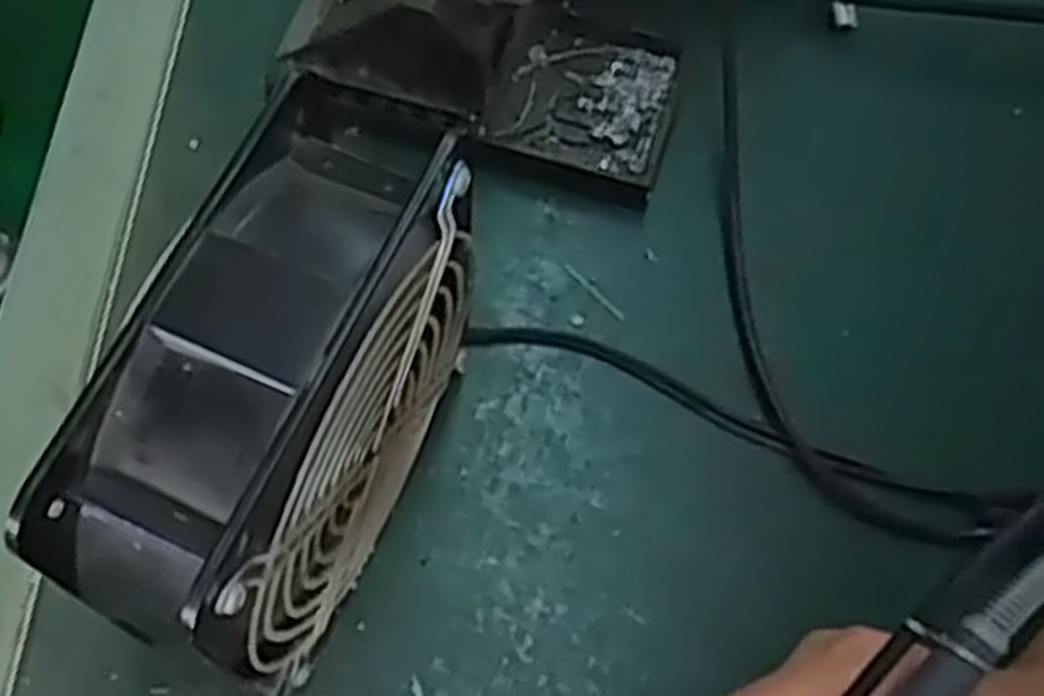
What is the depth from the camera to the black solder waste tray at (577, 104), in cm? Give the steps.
Opposite edges: (500, 74), (669, 131)
Physical size across the view: about 7.5 cm
Apparent size = sqrt((669 - 500)^2 + (131 - 74)^2) = 178 px
Focal length: about 1170 px
Distance from the camera = focal length * physical size / apparent size = 1170 * 7.5 / 178 = 49.3 cm
